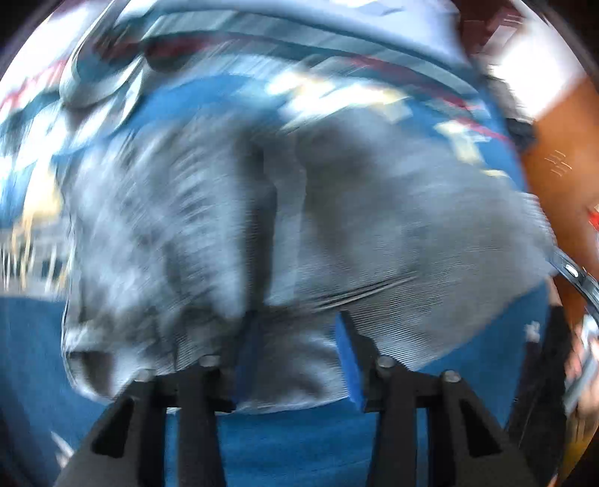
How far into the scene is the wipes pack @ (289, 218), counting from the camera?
I can't answer that: there isn't a wipes pack in the photo.
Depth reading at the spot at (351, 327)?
Its depth is about 3.8 in.
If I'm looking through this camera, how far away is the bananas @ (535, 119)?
I don't see the bananas anywhere in the frame.
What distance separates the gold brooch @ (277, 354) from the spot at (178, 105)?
I can't answer that: there isn't a gold brooch in the photo.
